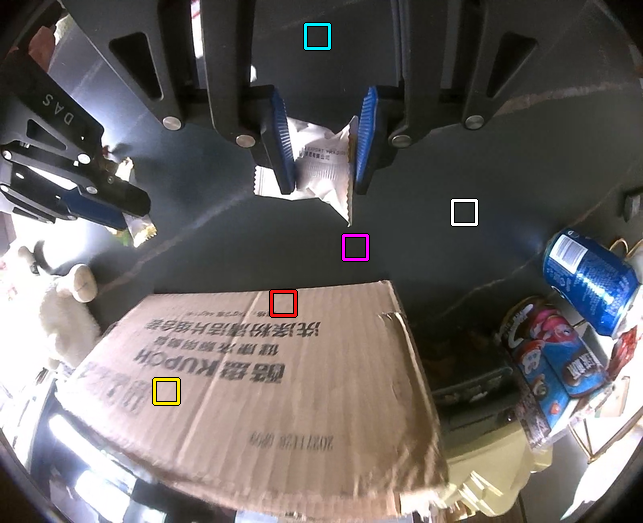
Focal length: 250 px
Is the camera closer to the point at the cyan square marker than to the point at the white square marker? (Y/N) Y.
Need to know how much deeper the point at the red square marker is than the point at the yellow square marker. 7.6 cm.
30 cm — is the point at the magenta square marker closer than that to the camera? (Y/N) Y.
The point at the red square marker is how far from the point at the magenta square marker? 6.5 cm.
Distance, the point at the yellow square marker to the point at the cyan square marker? 23.1 cm.
